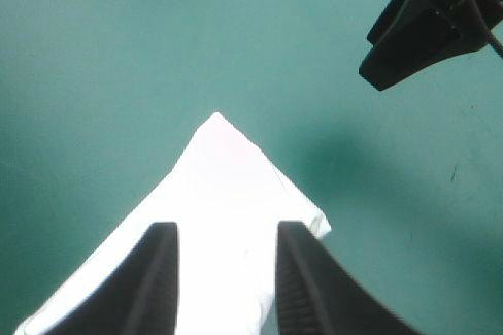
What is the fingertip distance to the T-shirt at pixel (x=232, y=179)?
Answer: Approximately 34.0 centimetres
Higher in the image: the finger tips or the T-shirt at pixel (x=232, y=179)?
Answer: The T-shirt at pixel (x=232, y=179)
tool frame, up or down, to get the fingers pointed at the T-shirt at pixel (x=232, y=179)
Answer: Down
